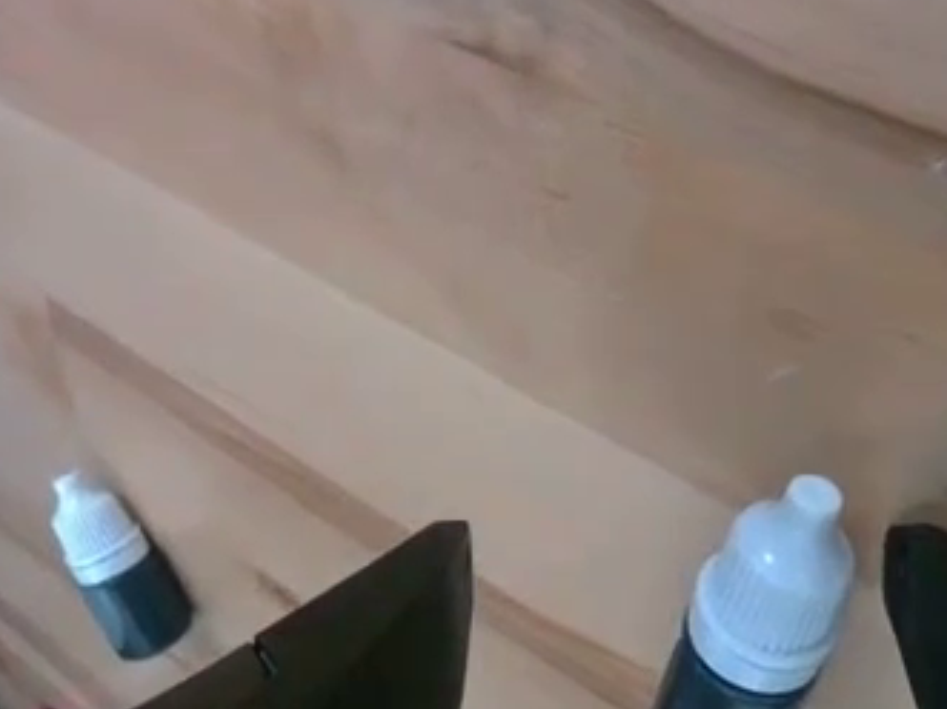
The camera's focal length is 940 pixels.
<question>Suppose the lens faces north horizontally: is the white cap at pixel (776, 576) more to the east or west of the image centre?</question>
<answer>east</answer>
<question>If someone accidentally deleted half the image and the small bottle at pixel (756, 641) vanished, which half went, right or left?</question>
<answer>right</answer>
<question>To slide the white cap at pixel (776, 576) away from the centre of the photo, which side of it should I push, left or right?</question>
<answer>left</answer>
